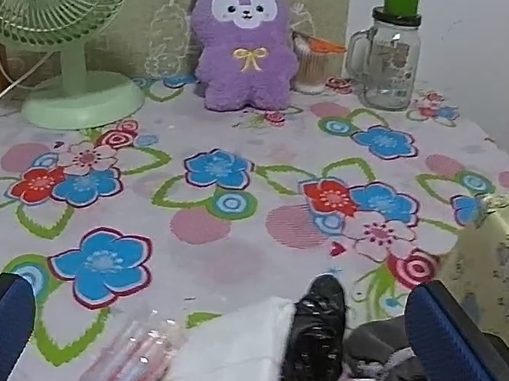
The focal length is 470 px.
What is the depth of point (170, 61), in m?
0.744
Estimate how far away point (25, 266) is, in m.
0.354
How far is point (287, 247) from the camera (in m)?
0.386
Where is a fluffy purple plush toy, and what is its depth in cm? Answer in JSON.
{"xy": [241, 18], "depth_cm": 61.9}
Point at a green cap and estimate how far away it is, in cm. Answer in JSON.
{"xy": [401, 1], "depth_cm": 58.8}
